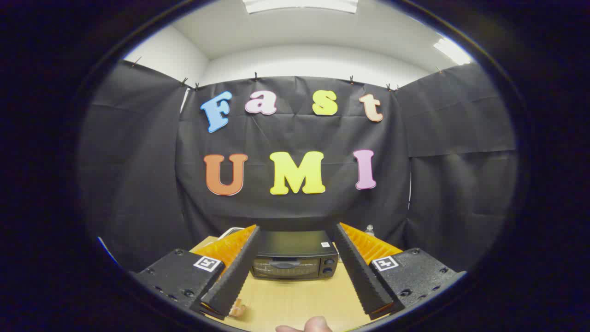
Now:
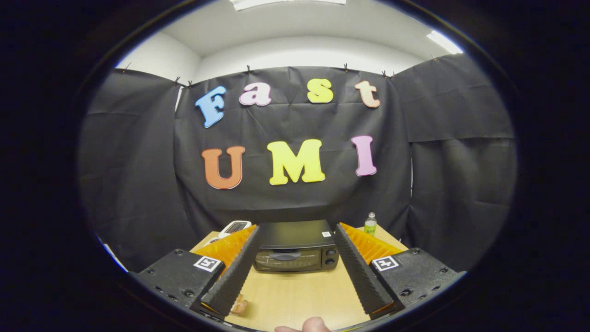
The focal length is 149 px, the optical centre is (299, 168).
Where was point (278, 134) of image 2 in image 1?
[281, 144]
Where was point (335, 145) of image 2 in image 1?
[337, 158]
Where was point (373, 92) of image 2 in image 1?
[377, 106]
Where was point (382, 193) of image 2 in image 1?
[380, 206]
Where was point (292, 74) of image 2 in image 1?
[298, 84]
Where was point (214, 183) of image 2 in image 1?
[214, 188]
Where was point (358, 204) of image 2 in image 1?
[356, 216]
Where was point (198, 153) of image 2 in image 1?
[200, 157]
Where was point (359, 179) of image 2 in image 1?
[359, 192]
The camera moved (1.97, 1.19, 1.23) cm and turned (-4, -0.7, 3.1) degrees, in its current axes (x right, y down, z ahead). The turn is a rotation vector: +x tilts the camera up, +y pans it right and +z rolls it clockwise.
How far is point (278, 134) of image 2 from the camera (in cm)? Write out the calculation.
In image 1: (281, 144)
Lens distortion: too large to triangulate
Depth by eye ~ 87.7 cm
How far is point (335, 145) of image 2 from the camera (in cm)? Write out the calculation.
In image 1: (337, 158)
Lens distortion: small
With the camera's turn undone = (337, 158) rotated by (4, 0.7, -3.1) degrees = (338, 145)
Disparity in x = 338 - 335 = 3 px, too small to triangulate
Depth by eye ~ 89.5 cm
